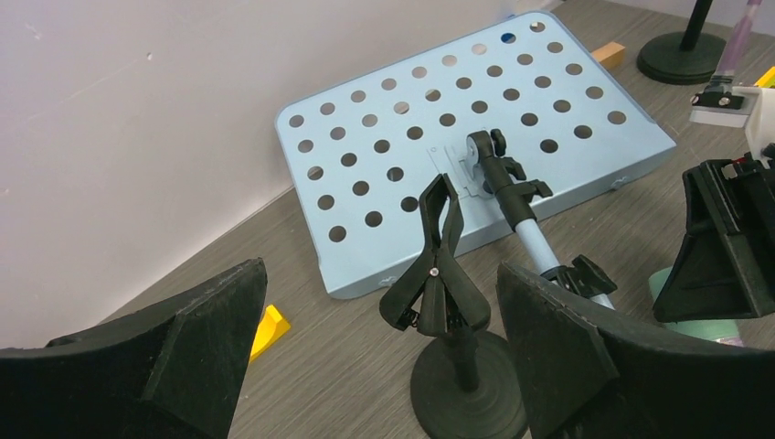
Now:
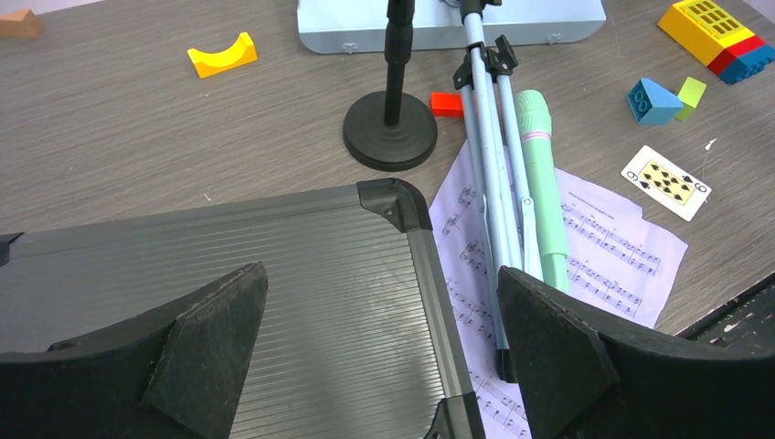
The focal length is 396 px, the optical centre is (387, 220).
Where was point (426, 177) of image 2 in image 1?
out of view
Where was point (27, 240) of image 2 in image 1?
out of view
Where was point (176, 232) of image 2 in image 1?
out of view
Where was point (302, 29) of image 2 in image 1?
[329, 288]
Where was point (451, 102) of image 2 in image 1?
hidden
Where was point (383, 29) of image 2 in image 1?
[420, 254]
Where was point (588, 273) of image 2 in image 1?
out of view
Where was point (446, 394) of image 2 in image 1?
out of view
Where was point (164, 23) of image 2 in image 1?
hidden
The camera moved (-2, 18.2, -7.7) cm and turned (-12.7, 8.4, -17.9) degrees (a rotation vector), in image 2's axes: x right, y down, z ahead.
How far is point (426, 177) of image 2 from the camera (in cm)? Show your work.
In image 1: out of view, so can't triangulate
Estimated depth ≈ 44.0 cm
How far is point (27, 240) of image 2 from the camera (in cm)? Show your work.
In image 1: out of view, so can't triangulate
Estimated depth ≈ 26.4 cm
